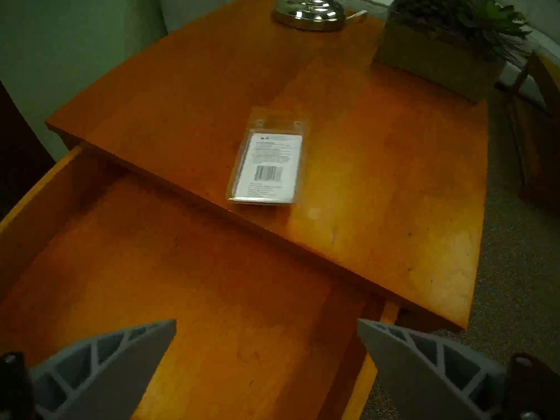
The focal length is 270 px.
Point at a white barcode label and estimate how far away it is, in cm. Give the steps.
Pixel: (270, 165)
Endpoints: (242, 164), (297, 171)
Size in the image = √((297 − 242)² + (171 − 164)²) = 55 px
Physical size ≈ 5.8 cm
Depth = focal length × physical size / size in the image = 270 × 5.8 / 55 = 28.5 cm
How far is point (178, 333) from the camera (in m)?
0.310
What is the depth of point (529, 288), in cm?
91.8
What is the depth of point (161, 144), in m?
0.305
